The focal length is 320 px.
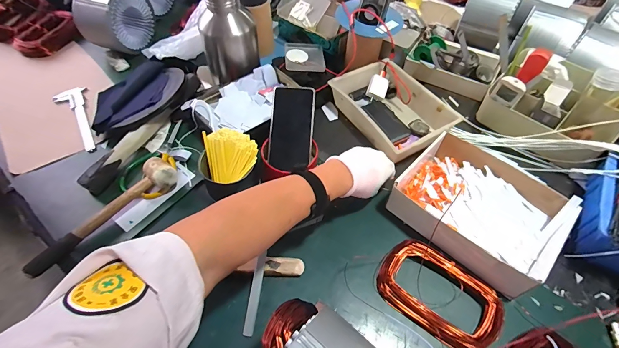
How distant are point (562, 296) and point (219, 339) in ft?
1.737

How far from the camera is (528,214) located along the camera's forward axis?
0.533m

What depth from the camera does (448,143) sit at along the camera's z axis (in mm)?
607

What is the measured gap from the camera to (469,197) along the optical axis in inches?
21.33

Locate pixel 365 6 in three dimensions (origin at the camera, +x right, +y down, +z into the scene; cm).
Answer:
(12.3, -36.9, 69.4)

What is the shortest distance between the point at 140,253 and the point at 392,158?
48.6 centimetres

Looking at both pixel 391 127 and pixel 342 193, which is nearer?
pixel 342 193

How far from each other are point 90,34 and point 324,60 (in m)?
0.601

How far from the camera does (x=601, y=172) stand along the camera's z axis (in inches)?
20.95

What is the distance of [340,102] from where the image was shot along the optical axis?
2.347 feet

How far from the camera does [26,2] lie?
899mm

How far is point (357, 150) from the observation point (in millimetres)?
542

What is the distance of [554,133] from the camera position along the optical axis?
0.612 meters

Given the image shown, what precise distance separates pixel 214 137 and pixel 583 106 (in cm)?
71.2

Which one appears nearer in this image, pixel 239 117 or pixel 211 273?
pixel 211 273

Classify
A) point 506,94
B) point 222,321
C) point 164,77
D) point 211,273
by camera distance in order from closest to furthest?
point 211,273, point 222,321, point 506,94, point 164,77

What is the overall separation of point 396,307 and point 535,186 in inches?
12.64

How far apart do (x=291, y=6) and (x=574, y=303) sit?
2.879 ft

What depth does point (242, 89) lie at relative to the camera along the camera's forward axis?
694 mm

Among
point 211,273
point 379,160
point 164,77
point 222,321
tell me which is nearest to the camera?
point 211,273

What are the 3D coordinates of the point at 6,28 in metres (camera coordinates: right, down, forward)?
(-0.866, -0.417, 0.903)

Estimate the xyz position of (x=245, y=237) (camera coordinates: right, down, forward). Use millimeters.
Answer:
(-70, 70, 349)
